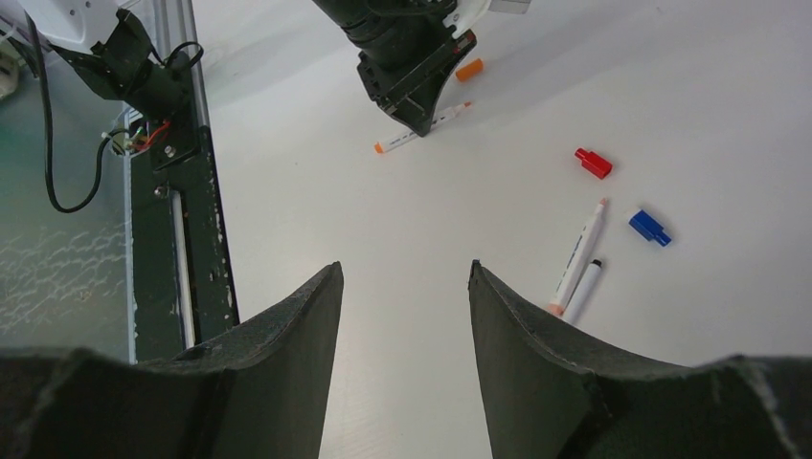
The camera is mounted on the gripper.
<question>After mirroring the image left-to-right, on which side of the gripper, right or left, would the red cap at x=596, y=164 sit?</question>
<answer>left</answer>
<question>Suppose something hits the orange cap at x=472, y=69 on the side opposite the red cap at x=596, y=164. Does the orange cap at x=472, y=69 move right or left in the image?</question>
<answer>right</answer>
<question>Suppose the photo is turned upside down. Does the orange cap at x=472, y=69 end up nearer the bottom than the red cap at x=596, y=164?</question>
<answer>yes</answer>
<question>Ranked by vertical place in the image, with rank 1 nearest the top edge, which of the red cap at x=596, y=164 or the orange cap at x=472, y=69 has the lower-numbered rank?</question>
<answer>the orange cap</answer>
<question>If horizontal pixel positions are counted from the image's right edge, is the orange cap at x=472, y=69's value larger or smaller than the gripper's?</question>
<answer>smaller</answer>
